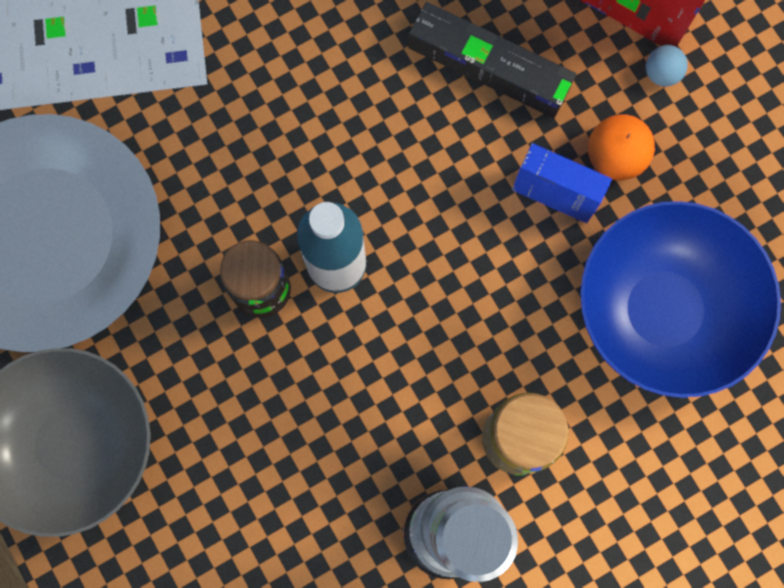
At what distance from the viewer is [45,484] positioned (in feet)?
3.69

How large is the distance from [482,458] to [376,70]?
0.43m

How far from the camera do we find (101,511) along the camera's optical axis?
109.7cm

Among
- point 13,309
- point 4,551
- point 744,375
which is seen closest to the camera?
point 744,375

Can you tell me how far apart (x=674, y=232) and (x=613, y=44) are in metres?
0.22

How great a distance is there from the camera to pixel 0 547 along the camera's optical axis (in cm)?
180.3

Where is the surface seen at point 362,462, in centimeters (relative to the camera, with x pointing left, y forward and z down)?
(3.0, 113.5, 16.9)

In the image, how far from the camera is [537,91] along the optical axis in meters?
1.17

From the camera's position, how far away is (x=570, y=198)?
1129 millimetres

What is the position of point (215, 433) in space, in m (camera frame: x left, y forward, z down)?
(0.179, 1.140, 0.141)

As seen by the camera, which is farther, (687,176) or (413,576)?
(687,176)

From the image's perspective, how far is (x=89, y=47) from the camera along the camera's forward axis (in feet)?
4.00

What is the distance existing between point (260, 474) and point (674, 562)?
0.42 m

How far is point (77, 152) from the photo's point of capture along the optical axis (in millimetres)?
1186

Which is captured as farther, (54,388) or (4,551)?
(4,551)

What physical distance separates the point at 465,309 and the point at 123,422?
364 mm

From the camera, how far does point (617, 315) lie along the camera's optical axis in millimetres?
1157
